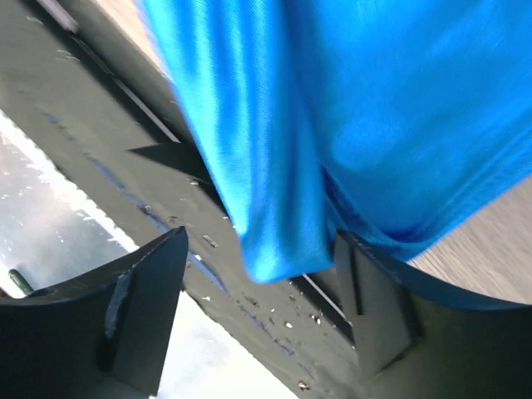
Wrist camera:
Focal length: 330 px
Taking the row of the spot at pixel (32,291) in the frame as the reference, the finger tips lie above it.
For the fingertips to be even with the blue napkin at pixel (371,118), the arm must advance 2.8 cm.
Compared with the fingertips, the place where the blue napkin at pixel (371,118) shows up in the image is higher.
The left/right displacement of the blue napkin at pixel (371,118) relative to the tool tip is 4.5 cm to the right.
